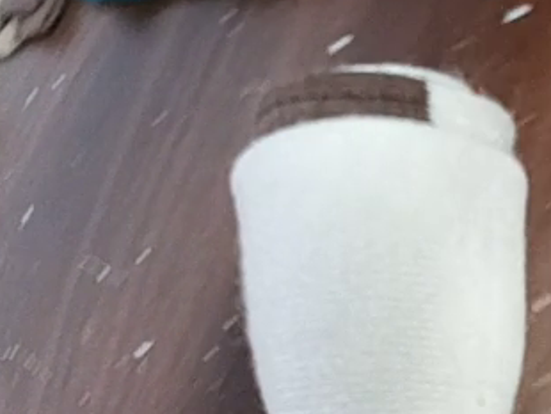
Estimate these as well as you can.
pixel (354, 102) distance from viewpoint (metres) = 0.079
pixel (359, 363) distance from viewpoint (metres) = 0.067
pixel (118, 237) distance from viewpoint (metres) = 0.164
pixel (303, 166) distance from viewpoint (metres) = 0.077
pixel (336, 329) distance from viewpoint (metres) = 0.069
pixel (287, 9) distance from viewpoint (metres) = 0.158
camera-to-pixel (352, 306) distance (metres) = 0.069
